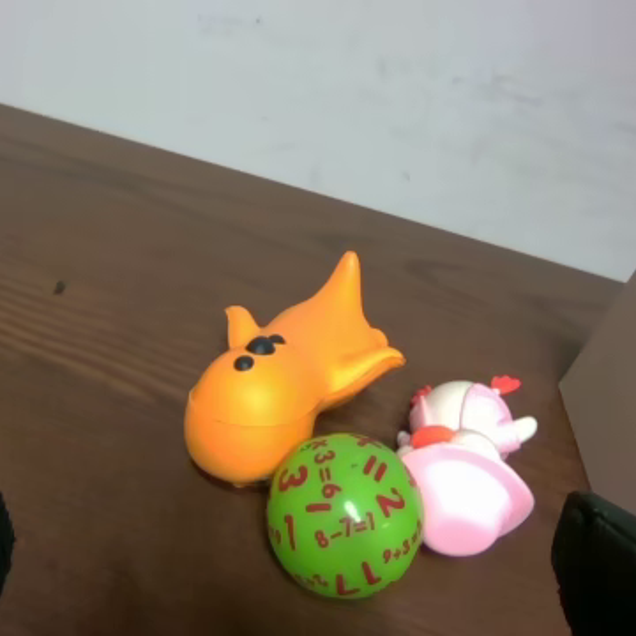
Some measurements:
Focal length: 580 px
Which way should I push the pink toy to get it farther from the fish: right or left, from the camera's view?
Right.
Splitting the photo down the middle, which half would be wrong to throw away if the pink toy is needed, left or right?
Right.
